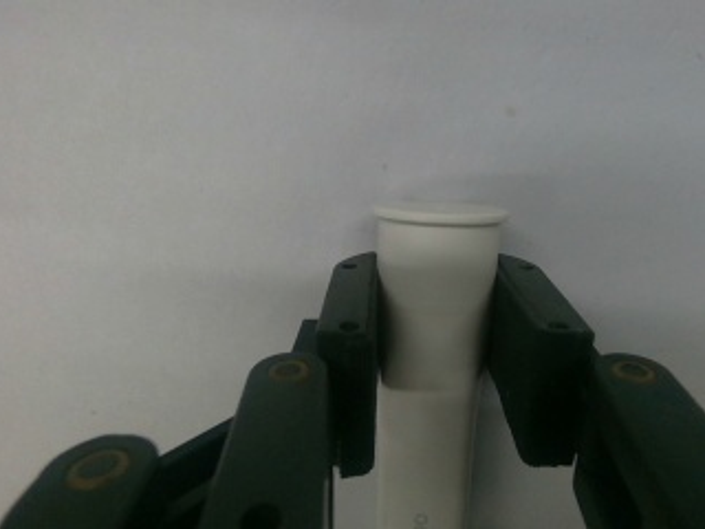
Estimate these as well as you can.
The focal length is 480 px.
How far into the scene is the white capped marker at x=437, y=265, counting from the camera?
Answer:
about 7.8 cm
How far into the scene is point x=111, y=300, counting from the camera?
Answer:
about 12.0 cm
How far into the scene is point x=221, y=179, counting from the camera?
Answer:
about 11.2 cm
How far into the scene is point x=78, y=58, counting from the camera?
Answer:
about 11.0 cm
How far into the scene is point x=684, y=133, counting from the camera?
Answer:
about 9.8 cm
How far into the scene is point x=148, y=433, counting from the camera?
Answer:
about 12.6 cm
